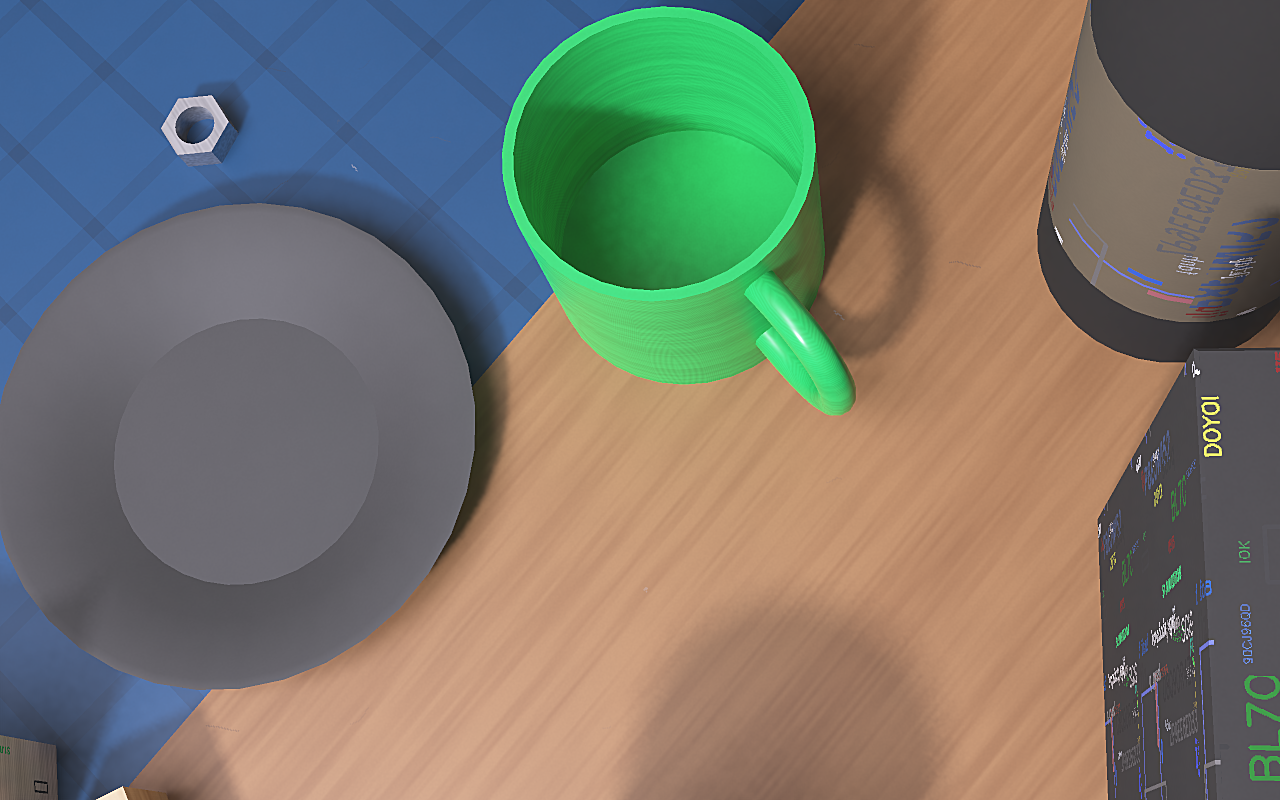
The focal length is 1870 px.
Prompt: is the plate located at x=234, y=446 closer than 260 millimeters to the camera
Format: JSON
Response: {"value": false}

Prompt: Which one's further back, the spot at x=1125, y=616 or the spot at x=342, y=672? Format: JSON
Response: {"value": "spot at x=342, y=672"}

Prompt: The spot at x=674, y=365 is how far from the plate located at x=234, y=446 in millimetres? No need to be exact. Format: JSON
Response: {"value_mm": 138}

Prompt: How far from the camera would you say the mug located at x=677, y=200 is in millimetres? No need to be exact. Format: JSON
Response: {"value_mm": 571}

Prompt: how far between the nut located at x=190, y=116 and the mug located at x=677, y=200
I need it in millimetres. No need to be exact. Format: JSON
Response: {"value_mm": 161}

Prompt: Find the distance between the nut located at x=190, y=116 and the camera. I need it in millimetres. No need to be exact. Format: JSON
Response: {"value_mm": 599}

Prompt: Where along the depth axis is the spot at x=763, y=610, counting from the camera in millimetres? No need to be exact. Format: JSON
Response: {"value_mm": 540}

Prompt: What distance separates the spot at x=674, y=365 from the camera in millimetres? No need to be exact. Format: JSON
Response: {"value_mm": 540}

